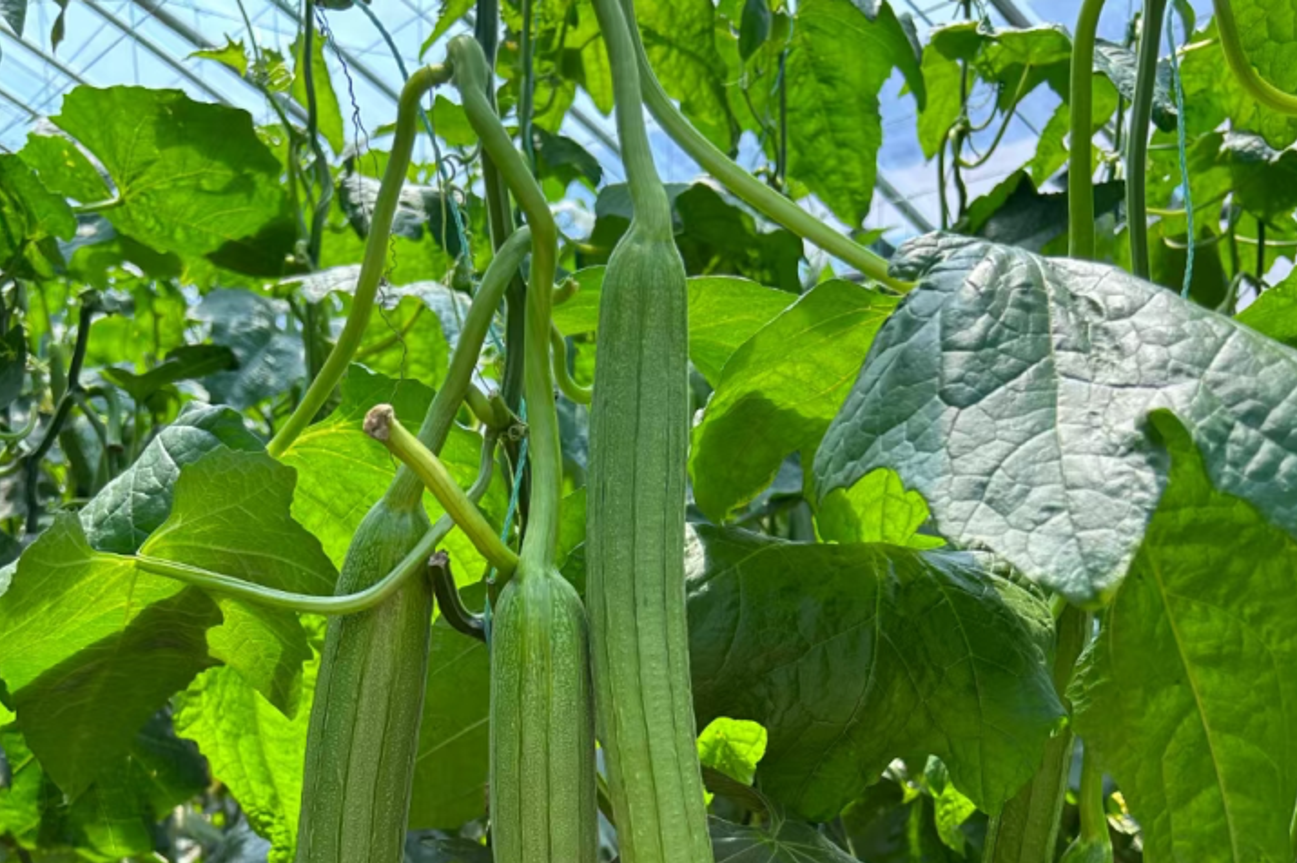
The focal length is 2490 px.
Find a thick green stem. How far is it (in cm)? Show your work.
Location: (536, 294)
Endpoints: (470, 37), (554, 555)
Apparent size = √((554 − 470)² + (555 − 37)²) = 525 px
Actual size ≈ 21.7 cm
Depth = focal length × actual size ÷ apparent size = 2490 × 21.7 ÷ 525 = 102.9 cm
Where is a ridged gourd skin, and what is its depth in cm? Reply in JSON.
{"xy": [668, 787], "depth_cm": 94.7}
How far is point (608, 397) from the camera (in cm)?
98.3
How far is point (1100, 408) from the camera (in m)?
0.982
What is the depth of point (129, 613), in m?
1.235
